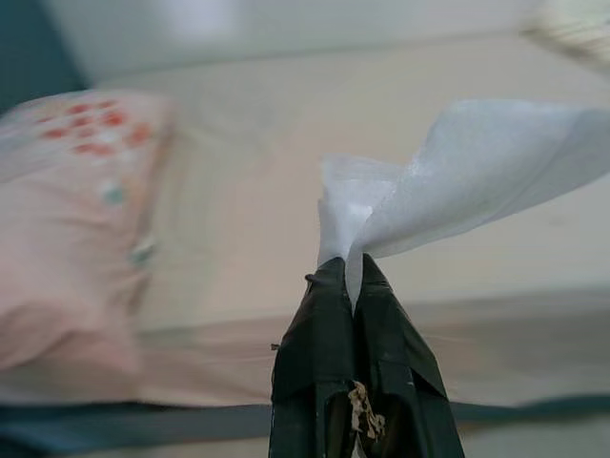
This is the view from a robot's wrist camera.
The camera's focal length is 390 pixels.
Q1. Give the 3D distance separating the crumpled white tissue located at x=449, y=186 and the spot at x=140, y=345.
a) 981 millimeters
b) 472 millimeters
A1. b)

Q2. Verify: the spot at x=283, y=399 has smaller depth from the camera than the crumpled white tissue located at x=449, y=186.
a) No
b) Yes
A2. b)

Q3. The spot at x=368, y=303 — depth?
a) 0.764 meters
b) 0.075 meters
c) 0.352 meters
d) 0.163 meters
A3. b)

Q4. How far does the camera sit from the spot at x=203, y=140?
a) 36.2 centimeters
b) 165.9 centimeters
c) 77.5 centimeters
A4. c)

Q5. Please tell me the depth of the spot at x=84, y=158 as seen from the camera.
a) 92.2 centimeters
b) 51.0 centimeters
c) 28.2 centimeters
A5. b)

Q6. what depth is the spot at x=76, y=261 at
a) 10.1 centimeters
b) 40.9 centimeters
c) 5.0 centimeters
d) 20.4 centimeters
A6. b)

